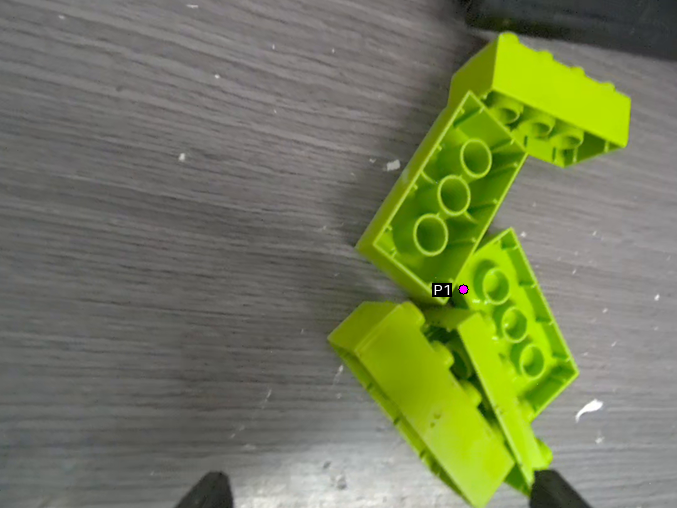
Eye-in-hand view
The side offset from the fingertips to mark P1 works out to 3.4 cm to the right.
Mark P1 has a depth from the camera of 15.4 cm.
